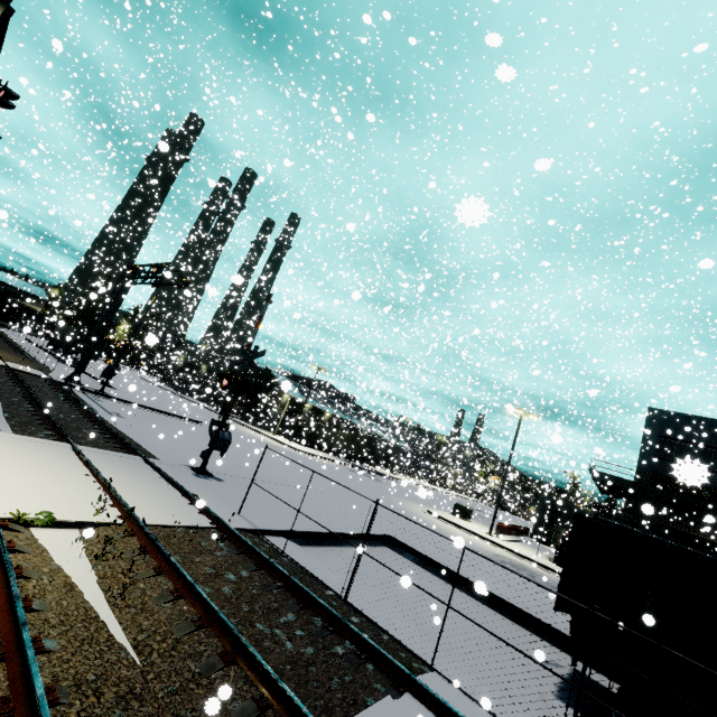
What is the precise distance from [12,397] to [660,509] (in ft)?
140

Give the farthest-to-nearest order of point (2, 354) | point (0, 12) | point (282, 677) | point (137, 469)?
point (2, 354), point (137, 469), point (0, 12), point (282, 677)

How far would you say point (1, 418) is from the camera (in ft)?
38.0

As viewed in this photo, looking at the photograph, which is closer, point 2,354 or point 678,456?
point 2,354

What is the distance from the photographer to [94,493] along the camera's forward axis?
7883 mm

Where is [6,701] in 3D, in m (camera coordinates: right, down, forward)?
(-2.93, 2.85, 2.98)

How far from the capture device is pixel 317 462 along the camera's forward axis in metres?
35.9

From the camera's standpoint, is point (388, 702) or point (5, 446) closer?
point (388, 702)

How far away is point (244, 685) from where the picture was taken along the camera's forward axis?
4191 mm

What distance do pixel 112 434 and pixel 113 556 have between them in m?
10.3

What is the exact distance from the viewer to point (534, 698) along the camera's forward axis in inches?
289

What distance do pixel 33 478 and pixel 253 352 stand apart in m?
7.75

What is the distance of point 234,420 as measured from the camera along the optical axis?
4625cm

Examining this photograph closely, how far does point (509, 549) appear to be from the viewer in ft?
79.8

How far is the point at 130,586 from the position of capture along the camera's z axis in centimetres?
534

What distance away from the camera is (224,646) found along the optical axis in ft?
15.4

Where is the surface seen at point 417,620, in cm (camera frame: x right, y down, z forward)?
(144, 641, 878)

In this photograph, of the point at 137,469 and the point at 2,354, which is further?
the point at 2,354

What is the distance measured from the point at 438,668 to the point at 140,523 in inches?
241

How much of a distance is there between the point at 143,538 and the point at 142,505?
6.06 ft

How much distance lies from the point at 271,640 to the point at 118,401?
81.1 ft

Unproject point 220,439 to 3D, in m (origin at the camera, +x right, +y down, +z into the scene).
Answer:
(-5.02, 2.95, 13.01)

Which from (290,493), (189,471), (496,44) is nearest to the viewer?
(496,44)
